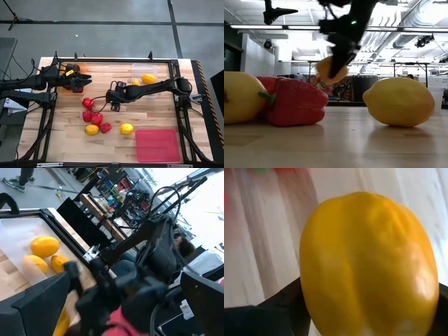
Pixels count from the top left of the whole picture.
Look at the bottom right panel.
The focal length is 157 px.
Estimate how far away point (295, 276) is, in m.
0.194
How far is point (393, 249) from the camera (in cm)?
6.5
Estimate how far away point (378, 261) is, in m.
0.064
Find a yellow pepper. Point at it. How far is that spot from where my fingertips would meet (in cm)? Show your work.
Where the fingertips would meet: at (367, 279), depth ≈ 10.9 cm
Yellow pepper: at (369, 261), depth ≈ 6.5 cm
Forward = object depth - fingertip depth = 6.5 - 10.9 = -4.4 cm
Right of the fingertips ≈ -0.3 cm
Down from the fingertips ≈ -1.5 cm
Total distance = √(forward² + right² + down²) = √((-4.4)² + (-0.3)² + (-1.5)²) = 4.7 cm
